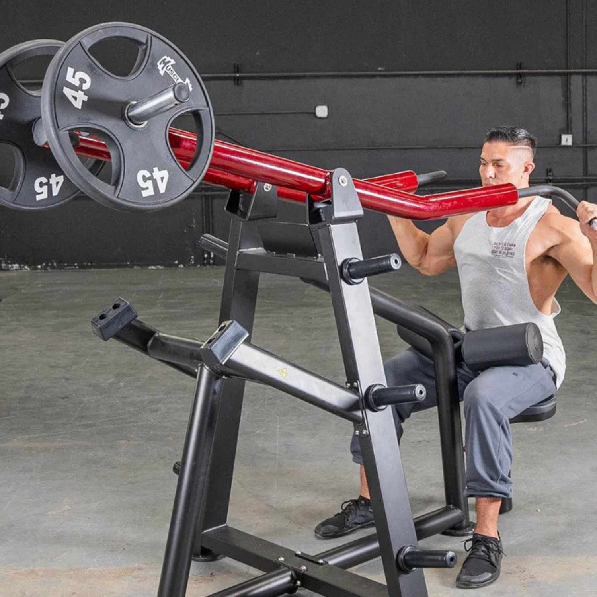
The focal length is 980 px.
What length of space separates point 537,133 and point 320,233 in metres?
7.53

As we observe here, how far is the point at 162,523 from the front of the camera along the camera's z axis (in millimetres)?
2913

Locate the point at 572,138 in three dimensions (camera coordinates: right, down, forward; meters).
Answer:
(2.57, -1.50, 9.18)

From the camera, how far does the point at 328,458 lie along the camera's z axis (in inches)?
137

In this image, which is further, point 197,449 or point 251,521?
point 251,521

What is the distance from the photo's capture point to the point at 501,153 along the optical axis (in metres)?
2.76

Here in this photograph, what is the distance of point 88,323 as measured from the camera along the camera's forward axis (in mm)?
6174

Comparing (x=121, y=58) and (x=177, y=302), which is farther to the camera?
(x=121, y=58)

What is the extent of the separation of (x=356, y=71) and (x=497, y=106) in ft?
4.45

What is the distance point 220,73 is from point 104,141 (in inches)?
295

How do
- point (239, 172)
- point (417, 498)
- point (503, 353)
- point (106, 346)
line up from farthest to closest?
point (106, 346) > point (417, 498) > point (503, 353) > point (239, 172)

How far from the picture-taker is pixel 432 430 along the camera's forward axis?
380 cm

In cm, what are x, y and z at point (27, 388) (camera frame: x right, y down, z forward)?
(-126, 42, 457)

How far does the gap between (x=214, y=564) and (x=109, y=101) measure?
137 centimetres

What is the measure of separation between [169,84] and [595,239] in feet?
3.84

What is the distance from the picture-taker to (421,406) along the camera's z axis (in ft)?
8.91

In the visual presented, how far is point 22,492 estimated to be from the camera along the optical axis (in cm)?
320

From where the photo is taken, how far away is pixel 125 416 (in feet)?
13.3

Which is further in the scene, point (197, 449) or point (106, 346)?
point (106, 346)

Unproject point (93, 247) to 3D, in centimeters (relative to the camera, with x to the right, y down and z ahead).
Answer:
(-193, -48, 924)

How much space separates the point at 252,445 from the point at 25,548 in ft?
3.59

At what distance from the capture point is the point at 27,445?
12.1ft

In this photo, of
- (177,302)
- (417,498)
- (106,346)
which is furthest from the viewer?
(177,302)
